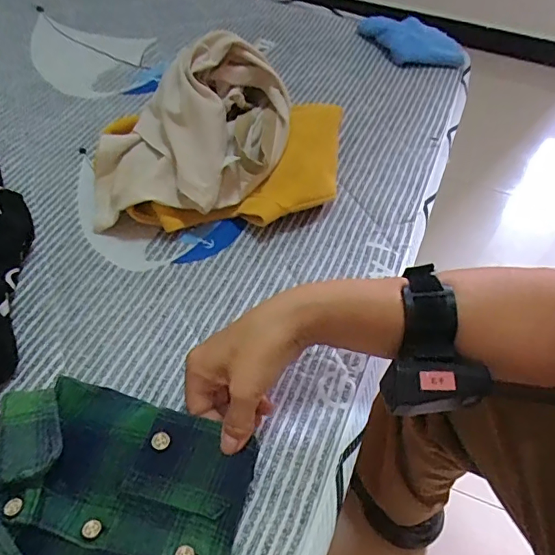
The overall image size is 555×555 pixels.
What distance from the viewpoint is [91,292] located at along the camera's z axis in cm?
44.6

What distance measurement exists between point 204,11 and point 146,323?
2.143 feet

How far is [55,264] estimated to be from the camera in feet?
1.541

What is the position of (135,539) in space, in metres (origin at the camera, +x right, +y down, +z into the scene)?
(-0.085, 0.157, 0.289)

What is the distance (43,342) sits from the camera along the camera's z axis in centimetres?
41.4

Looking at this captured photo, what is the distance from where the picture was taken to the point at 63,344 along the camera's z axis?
41.2 cm

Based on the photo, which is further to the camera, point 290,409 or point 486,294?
point 290,409

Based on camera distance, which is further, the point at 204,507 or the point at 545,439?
the point at 545,439

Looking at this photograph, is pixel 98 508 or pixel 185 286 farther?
pixel 185 286

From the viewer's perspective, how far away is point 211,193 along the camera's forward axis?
0.467 meters

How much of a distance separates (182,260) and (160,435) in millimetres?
191

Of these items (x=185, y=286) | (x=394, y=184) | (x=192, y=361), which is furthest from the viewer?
(x=394, y=184)

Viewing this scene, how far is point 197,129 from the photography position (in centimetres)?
45.9

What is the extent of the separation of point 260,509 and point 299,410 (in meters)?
0.078

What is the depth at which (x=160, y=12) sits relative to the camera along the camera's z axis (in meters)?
0.857

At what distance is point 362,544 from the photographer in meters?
0.704

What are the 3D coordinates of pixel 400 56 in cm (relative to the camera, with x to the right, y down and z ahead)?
(18.9, -33.9, 73.9)

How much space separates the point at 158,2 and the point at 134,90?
33.0 centimetres

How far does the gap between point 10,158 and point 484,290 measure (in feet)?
1.733

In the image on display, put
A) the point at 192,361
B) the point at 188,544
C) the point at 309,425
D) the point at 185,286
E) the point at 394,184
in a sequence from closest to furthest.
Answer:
the point at 188,544 < the point at 192,361 < the point at 309,425 < the point at 185,286 < the point at 394,184

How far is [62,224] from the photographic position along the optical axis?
0.504 meters

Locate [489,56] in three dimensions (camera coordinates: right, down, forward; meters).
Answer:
(0.774, -0.807, 1.760)

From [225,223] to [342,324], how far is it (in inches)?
8.96
